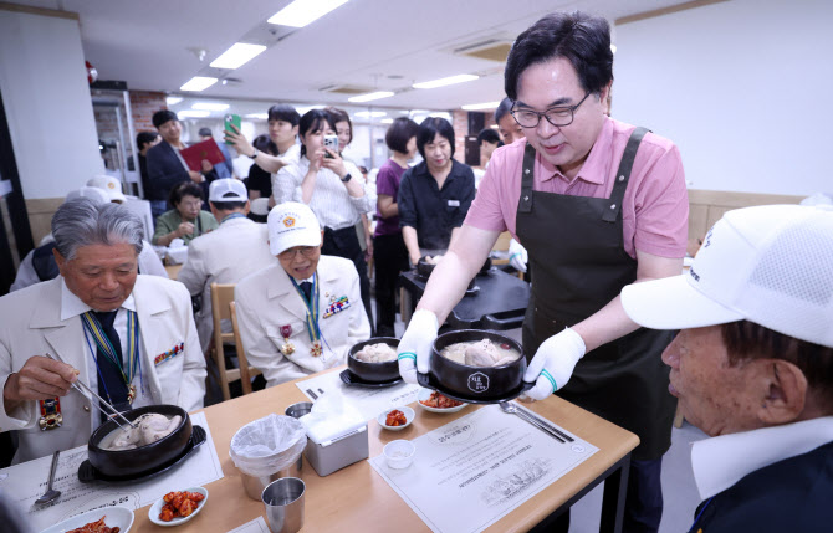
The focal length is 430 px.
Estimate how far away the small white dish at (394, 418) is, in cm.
129.6
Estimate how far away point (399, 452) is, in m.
1.135
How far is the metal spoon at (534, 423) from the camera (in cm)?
130.0
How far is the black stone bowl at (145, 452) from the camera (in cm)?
105.9
